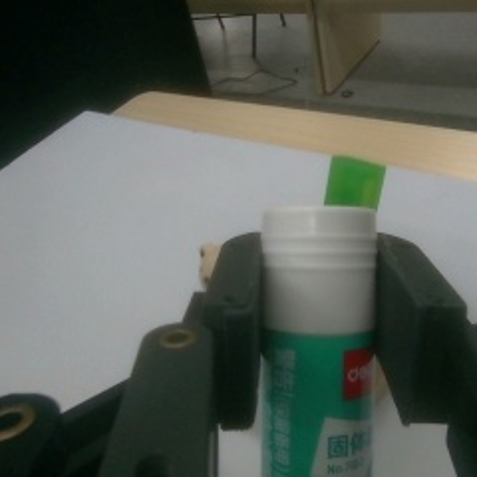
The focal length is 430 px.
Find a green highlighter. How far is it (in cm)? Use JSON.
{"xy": [356, 175], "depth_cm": 17.8}
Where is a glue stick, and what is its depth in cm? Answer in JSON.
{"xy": [326, 432], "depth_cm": 7.4}
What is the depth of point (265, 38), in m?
2.382
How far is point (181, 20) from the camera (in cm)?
126.6
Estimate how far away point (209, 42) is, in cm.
249.0
